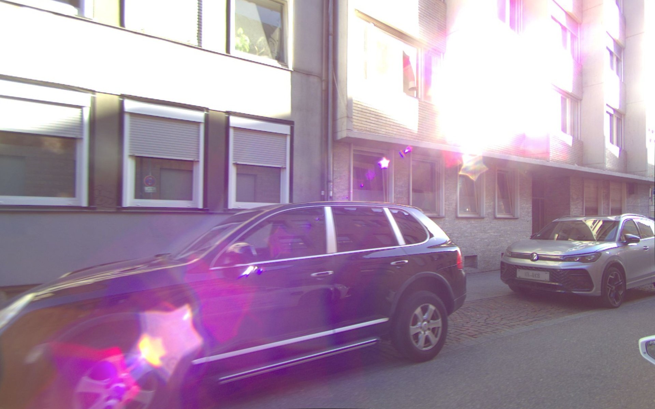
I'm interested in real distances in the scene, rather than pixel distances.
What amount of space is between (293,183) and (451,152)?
14.5 ft

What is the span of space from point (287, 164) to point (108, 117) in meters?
2.95

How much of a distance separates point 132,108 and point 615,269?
28.4 feet

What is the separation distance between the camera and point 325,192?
6.89 metres

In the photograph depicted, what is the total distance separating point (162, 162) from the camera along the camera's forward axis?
556cm

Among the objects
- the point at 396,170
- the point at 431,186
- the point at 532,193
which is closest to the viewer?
the point at 396,170

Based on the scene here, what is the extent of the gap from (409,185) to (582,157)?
834 centimetres

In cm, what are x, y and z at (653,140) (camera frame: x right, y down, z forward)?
(1475, -292, 1533)

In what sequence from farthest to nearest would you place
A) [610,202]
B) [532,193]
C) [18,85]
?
1. [610,202]
2. [532,193]
3. [18,85]

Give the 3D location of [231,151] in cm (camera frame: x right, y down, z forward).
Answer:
(-175, -95, 596)

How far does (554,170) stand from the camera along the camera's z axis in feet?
38.2

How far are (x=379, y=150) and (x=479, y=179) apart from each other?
382cm

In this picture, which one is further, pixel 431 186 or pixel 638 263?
pixel 431 186

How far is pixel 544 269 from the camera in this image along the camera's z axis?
6.15m

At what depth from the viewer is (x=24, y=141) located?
8575mm

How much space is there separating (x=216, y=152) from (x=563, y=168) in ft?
37.1

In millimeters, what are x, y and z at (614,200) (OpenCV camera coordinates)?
(12032, -240, 14191)

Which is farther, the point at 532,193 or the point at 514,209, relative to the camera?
the point at 532,193

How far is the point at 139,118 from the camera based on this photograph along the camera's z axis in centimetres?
523

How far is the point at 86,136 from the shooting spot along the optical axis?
4.88 m

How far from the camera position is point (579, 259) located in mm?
5825

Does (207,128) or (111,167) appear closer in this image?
(111,167)

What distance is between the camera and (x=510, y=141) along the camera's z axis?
10279 mm
